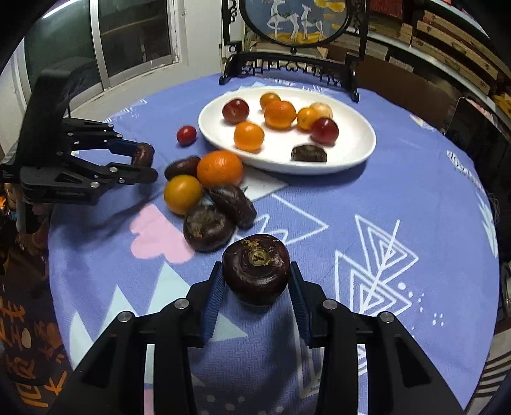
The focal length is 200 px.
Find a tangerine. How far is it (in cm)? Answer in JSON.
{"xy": [219, 167], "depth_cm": 17.1}
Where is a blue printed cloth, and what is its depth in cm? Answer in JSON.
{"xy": [119, 254], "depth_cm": 15.0}
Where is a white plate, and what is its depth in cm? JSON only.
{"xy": [355, 143], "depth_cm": 24.1}
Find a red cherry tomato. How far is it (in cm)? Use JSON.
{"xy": [187, 134], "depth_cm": 24.1}
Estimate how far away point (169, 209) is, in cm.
18.5
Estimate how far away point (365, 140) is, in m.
0.229
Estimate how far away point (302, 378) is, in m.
0.098
